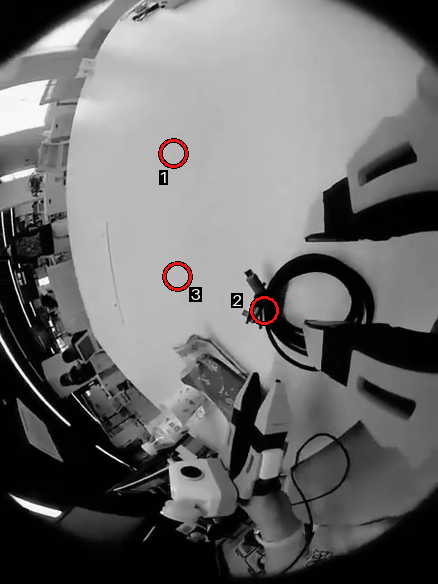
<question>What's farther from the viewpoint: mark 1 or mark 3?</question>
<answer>mark 3</answer>
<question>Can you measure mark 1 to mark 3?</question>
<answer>about 16.9 centimetres</answer>
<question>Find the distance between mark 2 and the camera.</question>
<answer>about 18.6 centimetres</answer>
